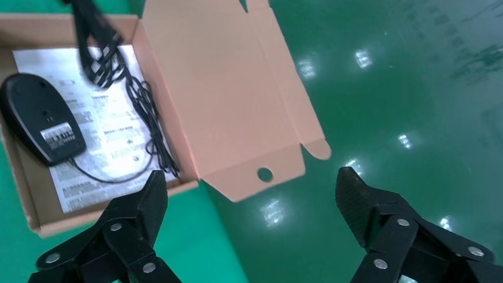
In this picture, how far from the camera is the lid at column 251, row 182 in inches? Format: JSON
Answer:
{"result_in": 15.9}
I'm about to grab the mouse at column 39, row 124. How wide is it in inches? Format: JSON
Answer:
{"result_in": 2.5}
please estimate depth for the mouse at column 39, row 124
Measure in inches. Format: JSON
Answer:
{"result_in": 12.6}
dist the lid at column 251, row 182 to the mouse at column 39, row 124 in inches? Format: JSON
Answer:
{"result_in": 10.3}
